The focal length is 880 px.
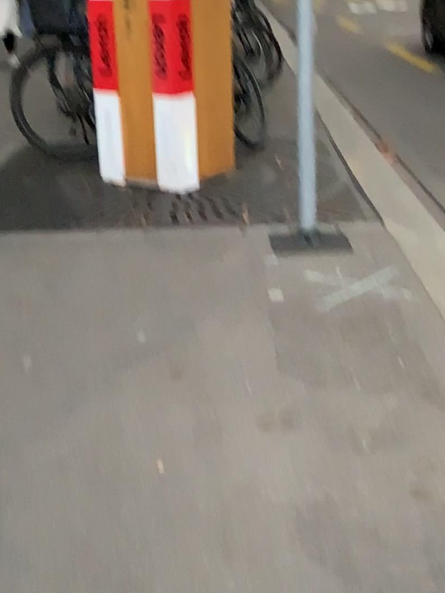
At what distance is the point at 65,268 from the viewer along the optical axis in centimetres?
358

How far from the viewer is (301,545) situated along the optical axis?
6.12 feet

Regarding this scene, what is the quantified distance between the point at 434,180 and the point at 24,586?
12.0ft

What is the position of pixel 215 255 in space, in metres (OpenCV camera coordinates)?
(-0.03, -0.17, 3.66)

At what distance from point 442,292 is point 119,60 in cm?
224

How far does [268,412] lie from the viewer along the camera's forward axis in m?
2.39

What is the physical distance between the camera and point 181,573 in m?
1.79

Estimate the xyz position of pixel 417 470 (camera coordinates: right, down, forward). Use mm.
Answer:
(467, 416, 2114)

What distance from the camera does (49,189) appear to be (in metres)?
4.79

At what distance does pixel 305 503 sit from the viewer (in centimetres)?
200

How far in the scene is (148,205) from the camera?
4.46m

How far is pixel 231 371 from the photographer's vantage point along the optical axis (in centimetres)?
263

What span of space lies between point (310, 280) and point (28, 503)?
1.62 m

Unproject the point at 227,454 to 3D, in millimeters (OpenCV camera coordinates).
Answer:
(12, 391, 2207)

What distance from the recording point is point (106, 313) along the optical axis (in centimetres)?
309
